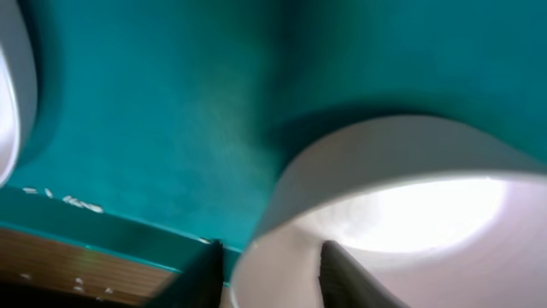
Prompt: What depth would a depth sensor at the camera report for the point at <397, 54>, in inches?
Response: 3.6

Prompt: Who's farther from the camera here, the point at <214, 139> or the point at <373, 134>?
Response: point at <214, 139>

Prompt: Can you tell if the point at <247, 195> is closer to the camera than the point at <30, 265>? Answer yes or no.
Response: Yes.

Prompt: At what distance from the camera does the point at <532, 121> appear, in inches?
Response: 4.0

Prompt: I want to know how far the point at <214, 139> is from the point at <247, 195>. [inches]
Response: 1.4

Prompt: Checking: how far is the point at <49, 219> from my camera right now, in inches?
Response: 6.0

